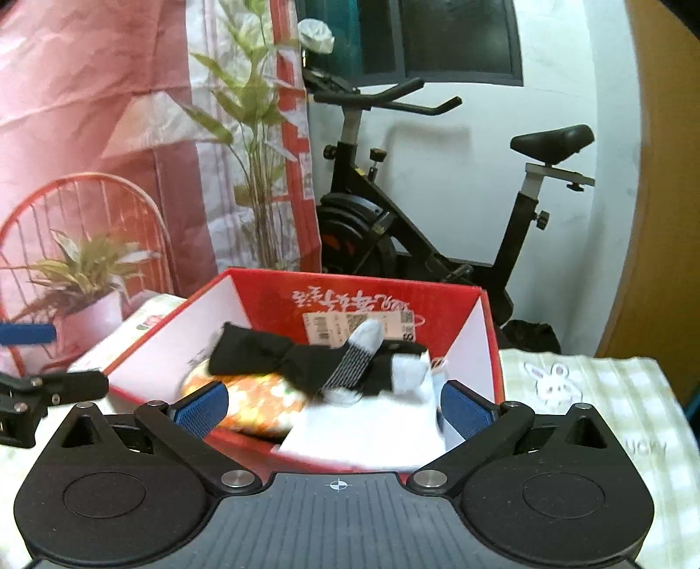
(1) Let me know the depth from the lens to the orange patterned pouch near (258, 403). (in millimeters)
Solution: Around 234 mm
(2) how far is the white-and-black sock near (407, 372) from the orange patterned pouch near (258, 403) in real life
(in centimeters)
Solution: Around 11.1 cm
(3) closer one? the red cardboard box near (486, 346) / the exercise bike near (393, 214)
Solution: The red cardboard box
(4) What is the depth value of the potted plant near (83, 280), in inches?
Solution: Around 19.3 in
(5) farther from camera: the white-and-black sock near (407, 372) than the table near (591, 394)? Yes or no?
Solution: No
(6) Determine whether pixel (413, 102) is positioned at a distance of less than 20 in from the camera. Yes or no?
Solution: No
